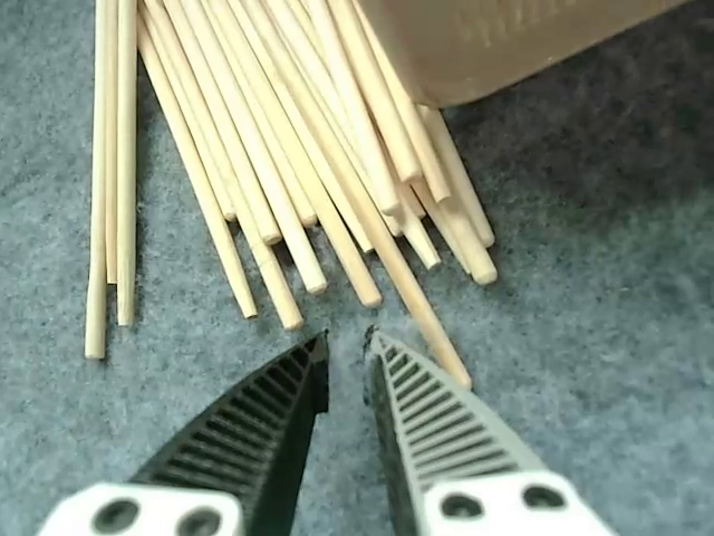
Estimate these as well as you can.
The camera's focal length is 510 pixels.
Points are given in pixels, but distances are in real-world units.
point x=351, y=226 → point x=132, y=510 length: 8.6 centimetres
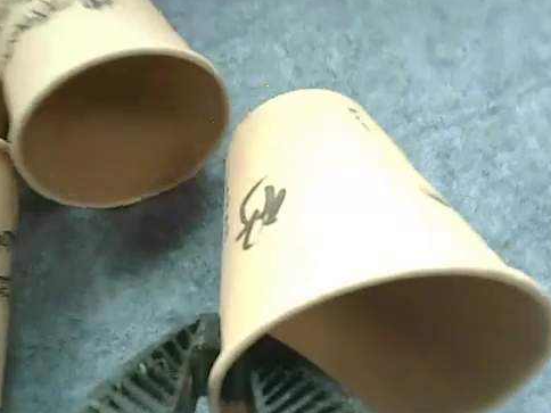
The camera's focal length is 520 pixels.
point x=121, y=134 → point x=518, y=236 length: 16.2 centimetres
